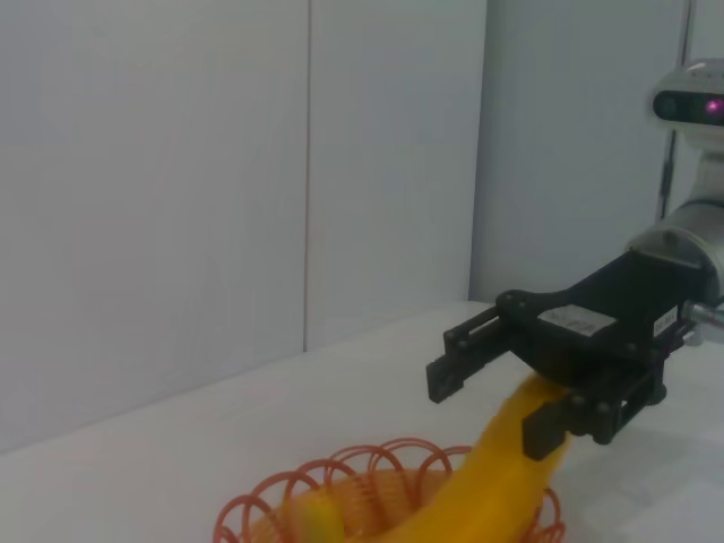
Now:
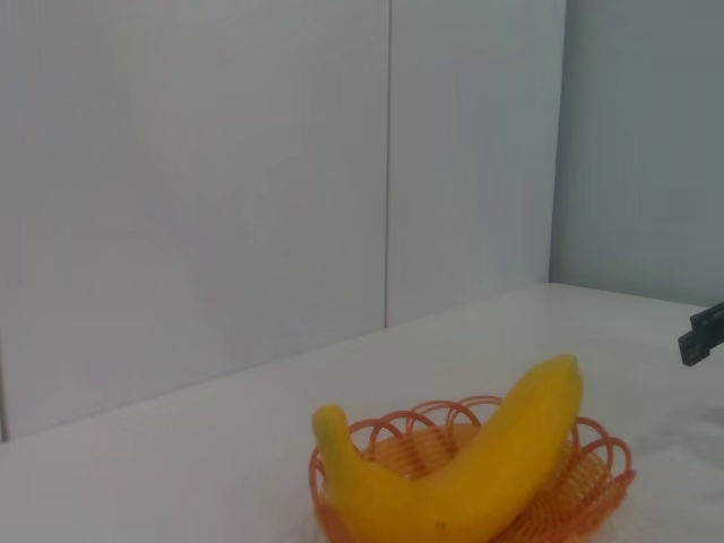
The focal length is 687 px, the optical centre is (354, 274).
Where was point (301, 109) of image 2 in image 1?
[213, 122]
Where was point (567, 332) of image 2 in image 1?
hidden
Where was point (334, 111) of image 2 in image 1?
[249, 125]
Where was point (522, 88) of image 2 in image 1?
[443, 106]
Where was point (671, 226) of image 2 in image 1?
[586, 246]
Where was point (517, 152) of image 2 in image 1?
[438, 170]
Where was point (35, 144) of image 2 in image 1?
out of view
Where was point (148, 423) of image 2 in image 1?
[36, 471]
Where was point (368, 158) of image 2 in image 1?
[286, 176]
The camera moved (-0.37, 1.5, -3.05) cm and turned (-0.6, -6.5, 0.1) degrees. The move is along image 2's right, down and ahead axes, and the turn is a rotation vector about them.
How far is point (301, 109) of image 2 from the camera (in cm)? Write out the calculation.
Match in image 1: (213, 122)
Lens distortion: small
Without the rotation = (213, 122) rotated by (0.6, 6.5, -0.1) degrees = (292, 117)
Parallax in x = 292 - 301 = -9 px, too small to triangulate
Depth by eye: about 58.8 cm
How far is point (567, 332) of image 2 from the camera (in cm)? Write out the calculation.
Match in image 1: hidden, so can't triangulate
Depth by eye: about 73.5 cm
